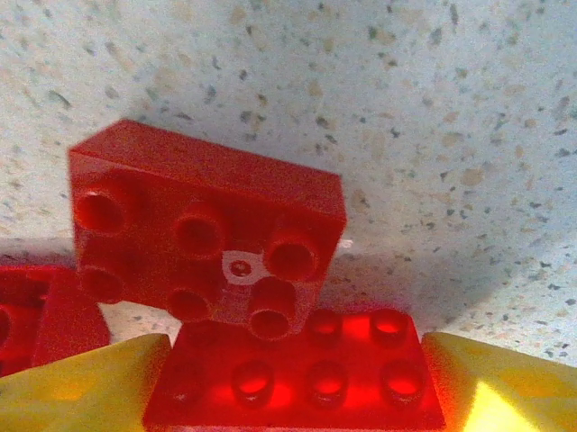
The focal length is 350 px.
(1) Find the distance between the surface at (398,31) and the camera.
Solution: about 2.4in
(2) Find the distance between the red brick at pixel (297,378) and the camera.
Solution: about 3.1in
(3) Find the distance between the surface at (50,216) and the camera.
Solution: about 3.4in
